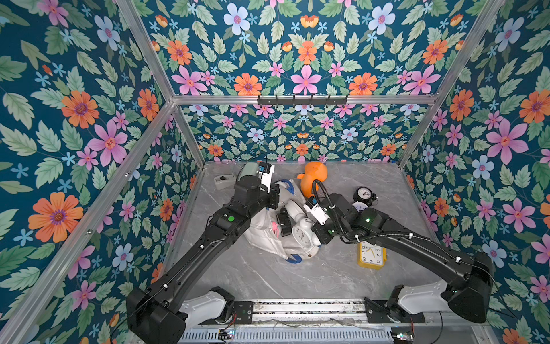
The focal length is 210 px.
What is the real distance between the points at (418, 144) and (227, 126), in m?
1.009
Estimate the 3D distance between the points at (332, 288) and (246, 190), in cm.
55.4
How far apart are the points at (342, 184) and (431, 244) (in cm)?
69.5
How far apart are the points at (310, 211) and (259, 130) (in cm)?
59.8
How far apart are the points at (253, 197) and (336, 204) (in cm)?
22.2
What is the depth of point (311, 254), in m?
0.861
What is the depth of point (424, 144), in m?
1.070
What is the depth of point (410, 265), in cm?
86.5
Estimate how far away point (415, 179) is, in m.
1.152
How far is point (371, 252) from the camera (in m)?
0.869
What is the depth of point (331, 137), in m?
1.138
